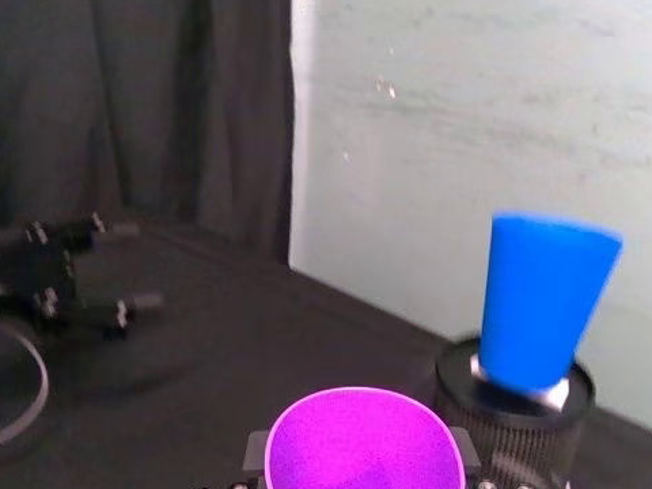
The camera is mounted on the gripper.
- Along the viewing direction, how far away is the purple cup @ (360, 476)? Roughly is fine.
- 164mm.
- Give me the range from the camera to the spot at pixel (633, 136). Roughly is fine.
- 627mm.
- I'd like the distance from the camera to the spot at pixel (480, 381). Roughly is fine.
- 285mm.
